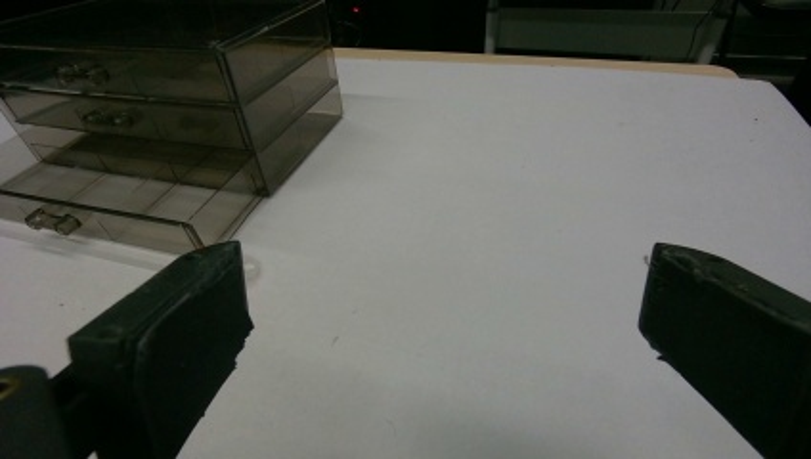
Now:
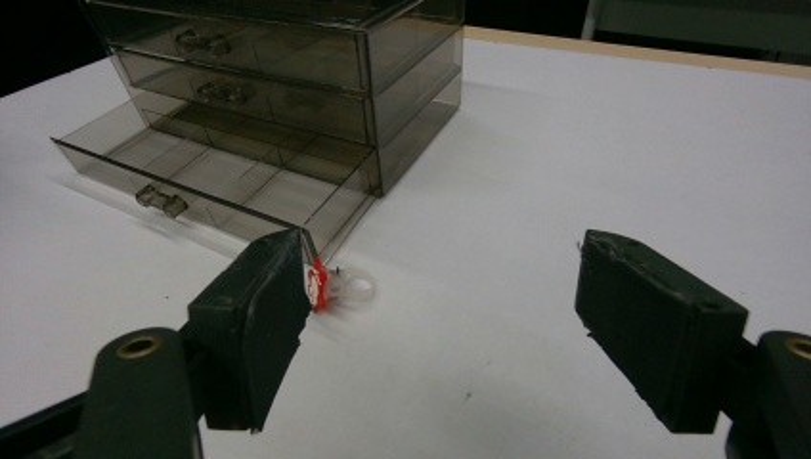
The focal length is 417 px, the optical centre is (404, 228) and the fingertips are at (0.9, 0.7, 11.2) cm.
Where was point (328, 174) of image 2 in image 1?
[218, 183]
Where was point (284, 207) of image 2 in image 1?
[175, 213]
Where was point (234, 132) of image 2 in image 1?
[127, 155]
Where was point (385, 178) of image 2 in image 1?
[269, 180]
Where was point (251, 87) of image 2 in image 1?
[136, 110]
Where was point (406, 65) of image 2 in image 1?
[273, 79]
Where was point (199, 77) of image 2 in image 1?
[87, 106]
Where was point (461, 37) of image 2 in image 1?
[333, 55]
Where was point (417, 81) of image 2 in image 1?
[292, 94]
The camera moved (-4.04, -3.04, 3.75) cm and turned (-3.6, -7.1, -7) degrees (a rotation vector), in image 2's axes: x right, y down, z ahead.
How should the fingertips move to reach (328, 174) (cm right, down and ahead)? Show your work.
Same point in image 1: (218, 183)
Lens distortion: small
Corrected for the turn = (218, 183) rotated by (3.6, 7.1, 7) degrees = (283, 140)
Parallax in x = 283 - 328 = -45 px
Pixels from centre = 283 - 404 = -121 px
Depth = (focal length × move right - pixels from centre × move ahead) / parallax = (417 × (-4.04) - (-121) × 3.75) / (-45) = (-1684.68 - (-453.75)) / (-45) = -1230.93 / (-45) = 27.4 cm
Right of the camera = (x - centre x) × depth / focal length = (328 - 404) × 27.4 / 417 = -5.0 cm
Down from the camera = (y - centre y) × depth / focal length = (174 - 228) × 27.4 / 417 = -3.5 cm
Offset = (right, down, depth) - fingertips = (-5.0, -3.5, 27.4) - (0.9, 0.7, 11.2) = (-5.9, -4.2, 16.2) cm
Between the fingers? no
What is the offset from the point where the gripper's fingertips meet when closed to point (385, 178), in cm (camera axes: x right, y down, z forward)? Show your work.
Same point in image 1: (269, 180)
Lens distortion: small
Corrected for the turn = (269, 180) rotated by (3.6, 7.1, 7) degrees = (331, 142)
Parallax in x = 331 - 385 = -54 px
Pixels from centre = 331 - 404 = -73 px
Depth = (focal length × move right - pixels from centre × move ahead) / parallax = (417 × (-4.04) - (-73) × 3.75) / (-54) = (-1684.68 - (-273.75)) / (-54) = -1410.93 / (-54) = 26.1 cm
Right of the camera = (x - centre x) × depth / focal length = (385 - 404) × 26.1 / 417 = -1.2 cm
Down from the camera = (y - centre y) × depth / focal length = (178 - 228) × 26.1 / 417 = -3.1 cm
Offset = (right, down, depth) - fingertips = (-1.2, -3.1, 26.1) - (0.9, 0.7, 11.2) = (-2.1, -3.8, 14.9) cm
Between the fingers? no
